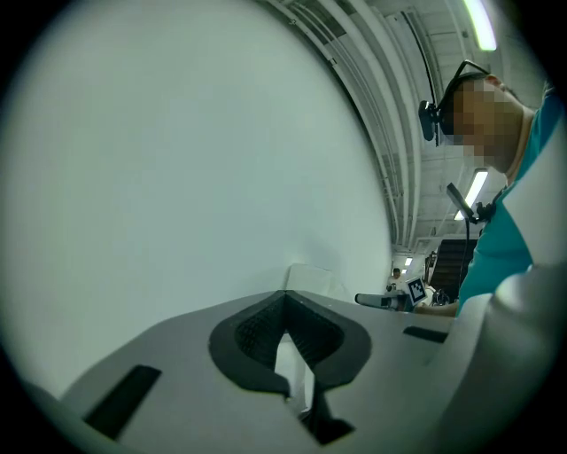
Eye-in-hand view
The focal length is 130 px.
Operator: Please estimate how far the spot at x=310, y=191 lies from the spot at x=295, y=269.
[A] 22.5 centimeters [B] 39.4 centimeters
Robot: A
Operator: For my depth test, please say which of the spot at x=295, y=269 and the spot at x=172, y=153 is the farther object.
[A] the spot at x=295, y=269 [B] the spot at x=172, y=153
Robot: A
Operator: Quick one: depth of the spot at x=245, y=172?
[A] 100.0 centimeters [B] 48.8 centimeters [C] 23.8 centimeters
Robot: C
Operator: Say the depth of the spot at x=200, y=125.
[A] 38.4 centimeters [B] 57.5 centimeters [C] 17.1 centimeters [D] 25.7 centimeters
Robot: C
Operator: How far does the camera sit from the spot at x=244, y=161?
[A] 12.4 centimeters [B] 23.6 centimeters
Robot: B
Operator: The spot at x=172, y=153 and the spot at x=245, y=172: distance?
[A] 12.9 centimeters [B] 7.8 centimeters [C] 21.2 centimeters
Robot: A
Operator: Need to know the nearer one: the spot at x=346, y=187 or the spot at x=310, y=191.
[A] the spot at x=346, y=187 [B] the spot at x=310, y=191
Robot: B
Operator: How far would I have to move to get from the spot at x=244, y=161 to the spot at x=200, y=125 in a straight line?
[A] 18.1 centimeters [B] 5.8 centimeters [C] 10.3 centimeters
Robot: C
